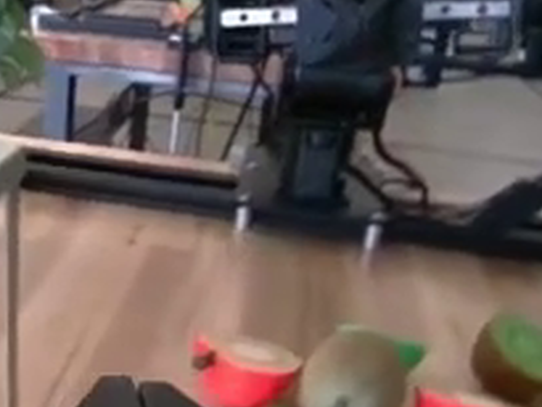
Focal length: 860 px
Can you measure the fruit at (363,373) to the point at (379,247)? Answer in centimetres. 32.8 cm
The fruit at (363,373) — depth? Answer in centimetres. 47.3 cm
For this photo, is the point at (115,70) or the point at (67,368) closer to the camera? the point at (67,368)
